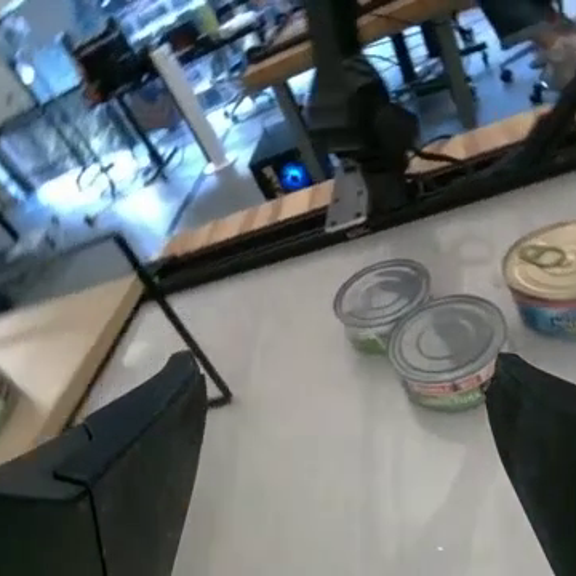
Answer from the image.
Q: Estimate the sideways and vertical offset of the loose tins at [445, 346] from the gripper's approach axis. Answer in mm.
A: 91 to the right; 101 down
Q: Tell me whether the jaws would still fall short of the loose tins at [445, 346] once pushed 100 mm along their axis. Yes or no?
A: Yes
